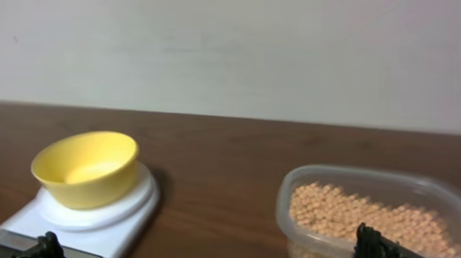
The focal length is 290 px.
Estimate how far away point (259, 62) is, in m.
0.560
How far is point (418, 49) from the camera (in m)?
0.475
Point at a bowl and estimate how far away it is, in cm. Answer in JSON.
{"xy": [84, 168], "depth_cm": 38.5}
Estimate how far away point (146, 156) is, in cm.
50.3
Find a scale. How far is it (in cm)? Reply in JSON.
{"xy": [96, 232], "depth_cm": 31.6}
